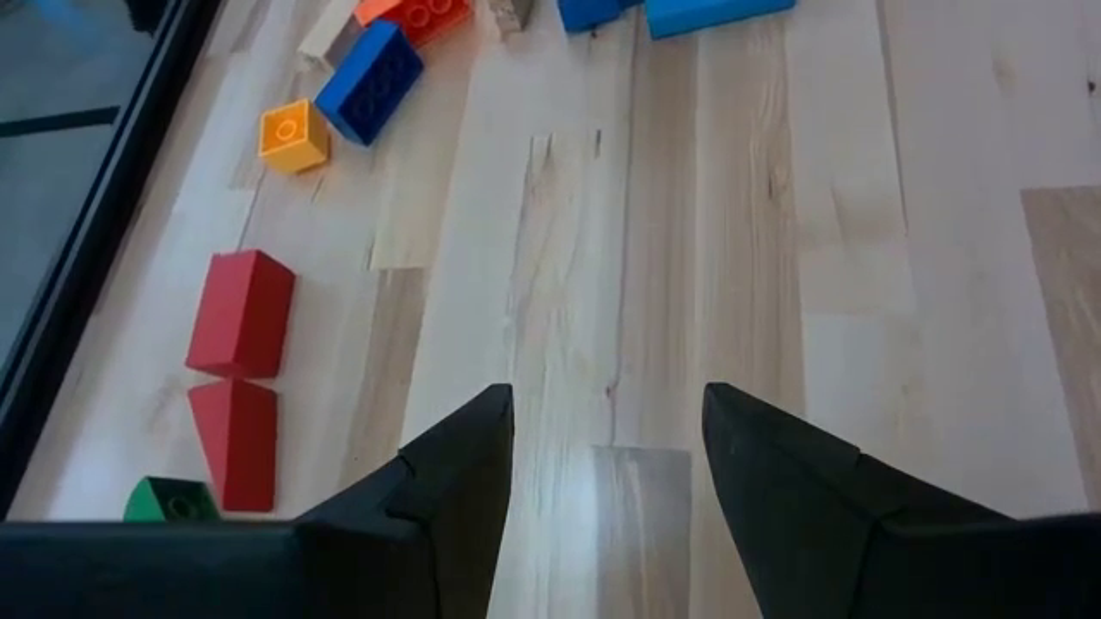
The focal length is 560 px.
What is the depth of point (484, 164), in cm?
30.5
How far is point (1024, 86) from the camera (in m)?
0.24
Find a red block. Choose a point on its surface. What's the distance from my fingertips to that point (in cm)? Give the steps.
Where the fingertips would meet: pixel (607, 412), depth ≈ 11.0 cm
Red block: pixel (238, 334), depth ≈ 26.8 cm
Ahead = object depth - fingertip depth = 26.8 - 11.0 = 15.8 cm
Right of the fingertips ≈ -16.4 cm
Down from the fingertips ≈ -1.0 cm
Straight-line distance = √(ahead² + right² + down²) = √(15.8² + (-16.4)² + (-1.0)²) = 22.8 cm
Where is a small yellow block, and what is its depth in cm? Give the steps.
Pixel: (293, 122)
Opposite edges: (259, 149), (325, 126)
Span in pixels = √((325 - 259)² + (149 - 126)²) = 70 px
Real span ≈ 4.0 cm
Distance = focal length × real span / span in pixels = 560 × 4.0 / 70 = 32.0 cm
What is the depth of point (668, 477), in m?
0.22
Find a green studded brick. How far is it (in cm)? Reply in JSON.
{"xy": [166, 499], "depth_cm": 24.5}
